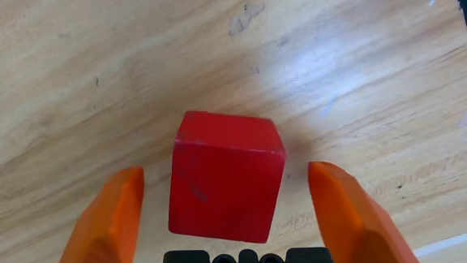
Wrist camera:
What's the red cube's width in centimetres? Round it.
4 centimeters.
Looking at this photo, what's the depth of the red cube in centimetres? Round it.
11 centimeters.
